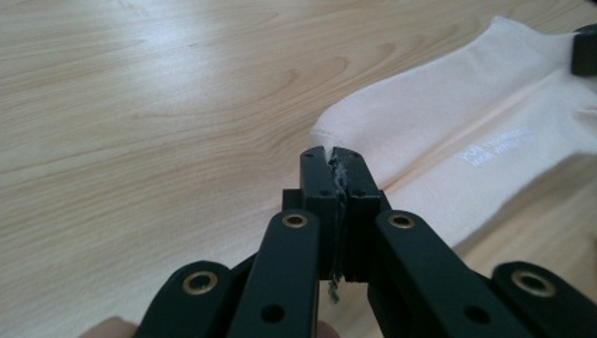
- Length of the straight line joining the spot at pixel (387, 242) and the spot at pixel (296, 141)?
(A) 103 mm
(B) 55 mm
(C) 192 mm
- (A) 103 mm
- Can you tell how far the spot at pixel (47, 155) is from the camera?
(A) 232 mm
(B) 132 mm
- (B) 132 mm
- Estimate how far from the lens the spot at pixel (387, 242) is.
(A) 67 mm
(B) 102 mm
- (A) 67 mm
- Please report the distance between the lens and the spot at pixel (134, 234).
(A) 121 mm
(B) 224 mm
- (A) 121 mm
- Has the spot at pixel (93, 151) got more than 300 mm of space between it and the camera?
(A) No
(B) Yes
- (A) No
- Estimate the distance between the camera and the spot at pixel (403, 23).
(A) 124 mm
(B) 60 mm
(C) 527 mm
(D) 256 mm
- (D) 256 mm
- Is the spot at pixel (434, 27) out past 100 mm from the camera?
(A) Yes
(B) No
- (A) Yes
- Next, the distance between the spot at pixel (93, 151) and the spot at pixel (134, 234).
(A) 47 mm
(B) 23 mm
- (A) 47 mm
